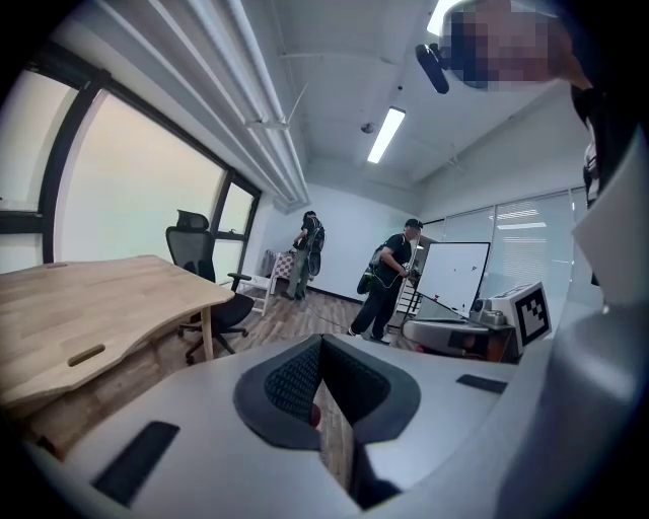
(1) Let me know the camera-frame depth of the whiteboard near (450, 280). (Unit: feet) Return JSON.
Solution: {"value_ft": 5.7}
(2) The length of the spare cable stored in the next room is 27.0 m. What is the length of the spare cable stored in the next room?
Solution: The spare cable is 27.0 m long.
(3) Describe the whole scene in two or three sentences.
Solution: A fisheye camera looks past a gripper with dark fingertips into a white-walled room with a wood-look floor. On the left are large frosted windows, a light wooden desk and a black office chair, while two people wearing backpacks stand farther back near a whiteboard. Another person, whose face is pixelated, leans in at the upper right.
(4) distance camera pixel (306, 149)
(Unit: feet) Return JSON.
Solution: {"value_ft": 10.5}
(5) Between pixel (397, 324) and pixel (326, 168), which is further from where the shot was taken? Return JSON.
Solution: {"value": "pixel (326, 168)"}
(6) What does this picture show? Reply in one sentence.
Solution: It is a wide-angle view of a bright office-like room with a wooden desk, a whiteboard and several people, seen over a gripper in the foreground.
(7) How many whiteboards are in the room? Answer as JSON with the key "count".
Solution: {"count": 1}
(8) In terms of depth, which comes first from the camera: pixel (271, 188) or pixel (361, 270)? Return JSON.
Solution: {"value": "pixel (271, 188)"}
